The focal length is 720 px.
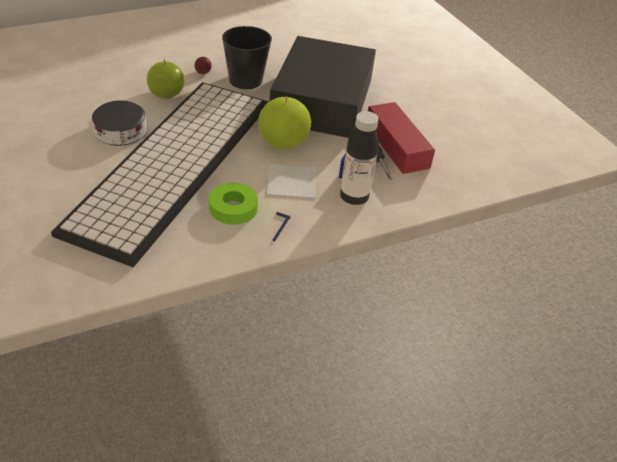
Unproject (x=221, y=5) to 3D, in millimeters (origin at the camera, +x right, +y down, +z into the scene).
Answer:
(-183, -475, 1518)

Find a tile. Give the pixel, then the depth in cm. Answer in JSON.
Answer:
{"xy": [292, 181], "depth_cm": 110.4}

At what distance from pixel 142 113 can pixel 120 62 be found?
0.226 metres

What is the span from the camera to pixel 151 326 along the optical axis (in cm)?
181.6

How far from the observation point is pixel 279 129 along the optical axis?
111.5 centimetres

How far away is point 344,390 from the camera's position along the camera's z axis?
1.728m

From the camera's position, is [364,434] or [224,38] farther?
[364,434]

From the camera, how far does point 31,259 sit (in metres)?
0.944

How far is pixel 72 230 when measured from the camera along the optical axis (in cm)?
96.7

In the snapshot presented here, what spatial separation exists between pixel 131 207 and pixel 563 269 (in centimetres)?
146.8

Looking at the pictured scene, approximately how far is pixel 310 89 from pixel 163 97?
25.6cm

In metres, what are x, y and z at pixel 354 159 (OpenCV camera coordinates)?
(0.065, -0.102, 1.026)

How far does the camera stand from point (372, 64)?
4.210 ft

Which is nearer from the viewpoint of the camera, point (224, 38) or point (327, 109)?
point (327, 109)

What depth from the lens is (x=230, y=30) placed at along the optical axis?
4.172ft

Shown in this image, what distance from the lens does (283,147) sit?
1.140m

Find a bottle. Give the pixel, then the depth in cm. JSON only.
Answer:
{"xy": [360, 159], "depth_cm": 102.4}

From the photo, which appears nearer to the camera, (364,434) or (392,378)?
(364,434)

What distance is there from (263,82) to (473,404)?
0.931 m

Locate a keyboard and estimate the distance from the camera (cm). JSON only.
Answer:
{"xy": [160, 175], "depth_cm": 106.7}
